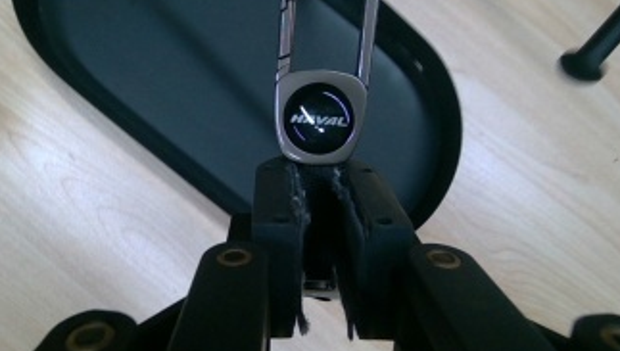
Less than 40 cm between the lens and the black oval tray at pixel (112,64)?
Yes
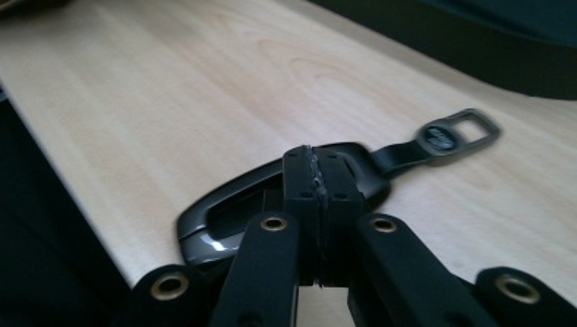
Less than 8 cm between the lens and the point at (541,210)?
No
